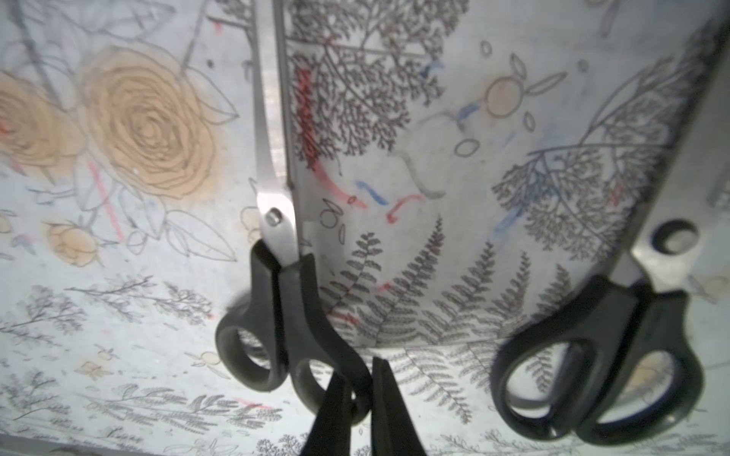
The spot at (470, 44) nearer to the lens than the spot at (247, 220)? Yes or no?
Yes.
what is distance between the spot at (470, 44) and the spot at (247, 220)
Approx. 0.078 m.
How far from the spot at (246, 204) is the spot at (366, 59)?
Approx. 0.053 m.
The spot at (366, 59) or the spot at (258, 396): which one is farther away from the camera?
The spot at (258, 396).
